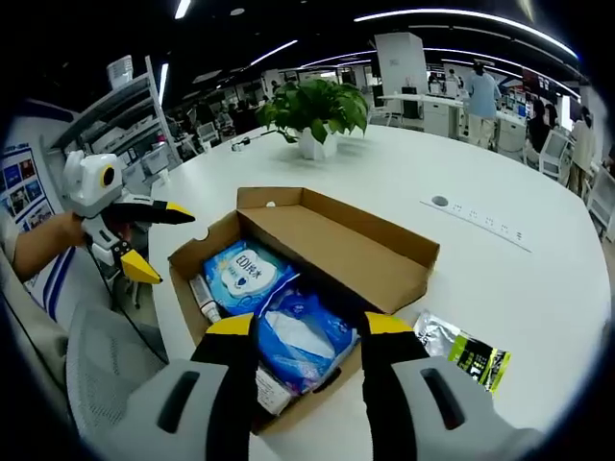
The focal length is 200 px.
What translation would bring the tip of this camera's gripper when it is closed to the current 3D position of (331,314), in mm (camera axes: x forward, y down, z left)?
(75, 39, -13)

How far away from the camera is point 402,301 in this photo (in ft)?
0.546

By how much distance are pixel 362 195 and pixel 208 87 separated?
674.6 centimetres

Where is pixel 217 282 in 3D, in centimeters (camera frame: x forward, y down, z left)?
(29.1, 9.0, 14.5)

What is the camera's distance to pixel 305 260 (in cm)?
22.2

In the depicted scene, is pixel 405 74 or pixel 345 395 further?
pixel 405 74

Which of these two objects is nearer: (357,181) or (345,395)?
(345,395)

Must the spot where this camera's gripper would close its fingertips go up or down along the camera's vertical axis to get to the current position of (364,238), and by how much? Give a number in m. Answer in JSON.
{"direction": "up", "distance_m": 0.036}

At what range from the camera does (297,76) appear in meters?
5.051

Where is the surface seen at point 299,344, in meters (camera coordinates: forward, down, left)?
(0.174, 0.115, 0.009)

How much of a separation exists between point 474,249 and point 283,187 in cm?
38.2

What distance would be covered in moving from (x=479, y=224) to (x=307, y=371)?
0.402 metres

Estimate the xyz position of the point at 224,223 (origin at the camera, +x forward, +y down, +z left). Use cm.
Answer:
(32.5, -0.6, 14.4)

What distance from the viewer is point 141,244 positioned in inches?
51.51

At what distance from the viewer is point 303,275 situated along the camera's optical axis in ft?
0.793

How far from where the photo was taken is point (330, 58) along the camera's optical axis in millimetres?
4509

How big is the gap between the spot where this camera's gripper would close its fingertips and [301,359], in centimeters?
8.0

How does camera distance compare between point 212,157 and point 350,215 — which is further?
point 212,157

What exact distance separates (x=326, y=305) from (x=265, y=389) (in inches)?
4.45

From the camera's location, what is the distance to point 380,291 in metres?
0.183

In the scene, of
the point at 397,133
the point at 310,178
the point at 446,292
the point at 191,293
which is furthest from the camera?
the point at 397,133

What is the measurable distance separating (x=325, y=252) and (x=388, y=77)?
5916 millimetres

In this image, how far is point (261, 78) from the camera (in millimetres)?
4967

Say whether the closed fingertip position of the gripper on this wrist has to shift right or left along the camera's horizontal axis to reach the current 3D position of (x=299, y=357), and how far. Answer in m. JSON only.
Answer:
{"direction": "left", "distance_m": 0.020}

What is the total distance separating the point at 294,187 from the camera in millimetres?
414

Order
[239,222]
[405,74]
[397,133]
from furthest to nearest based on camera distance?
[405,74] > [397,133] > [239,222]

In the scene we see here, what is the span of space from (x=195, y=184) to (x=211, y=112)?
586.8 cm
